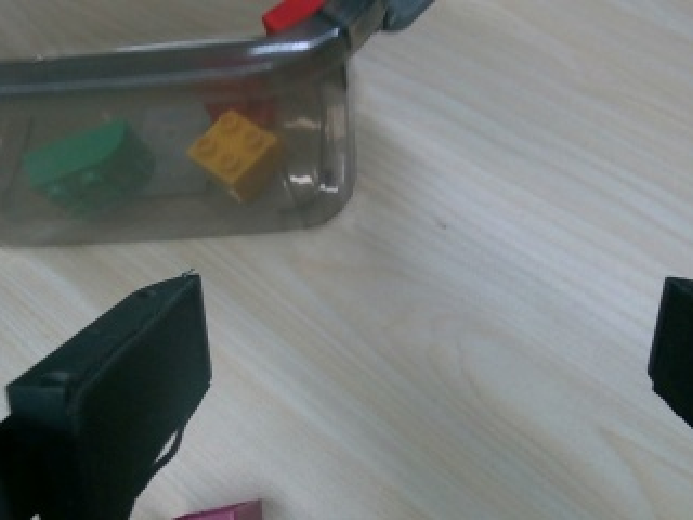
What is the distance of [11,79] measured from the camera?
0.115 metres

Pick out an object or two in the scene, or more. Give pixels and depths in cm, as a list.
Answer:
- green brick (89, 163): 16.0 cm
- orange brick (234, 152): 15.5 cm

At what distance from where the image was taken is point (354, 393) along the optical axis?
20.7cm

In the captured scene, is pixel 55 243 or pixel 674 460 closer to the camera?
pixel 674 460

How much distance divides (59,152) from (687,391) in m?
0.174

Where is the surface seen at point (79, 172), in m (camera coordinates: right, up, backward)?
(-0.090, 0.030, -0.165)

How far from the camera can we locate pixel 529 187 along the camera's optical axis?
23.2 centimetres

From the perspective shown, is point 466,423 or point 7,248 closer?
point 466,423

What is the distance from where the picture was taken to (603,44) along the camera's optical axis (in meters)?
0.260

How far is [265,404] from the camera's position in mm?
210

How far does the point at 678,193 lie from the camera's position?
0.222m

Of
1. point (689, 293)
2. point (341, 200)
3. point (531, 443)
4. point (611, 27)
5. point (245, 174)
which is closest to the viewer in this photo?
point (689, 293)

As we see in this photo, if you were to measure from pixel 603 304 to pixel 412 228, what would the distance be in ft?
0.313

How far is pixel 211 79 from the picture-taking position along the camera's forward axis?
110mm

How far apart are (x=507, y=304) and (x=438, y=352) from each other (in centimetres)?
3.9

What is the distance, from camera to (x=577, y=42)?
0.262m

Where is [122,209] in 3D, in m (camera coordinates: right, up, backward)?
(-0.091, 0.021, -0.200)

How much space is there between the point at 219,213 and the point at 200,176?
3.5 centimetres
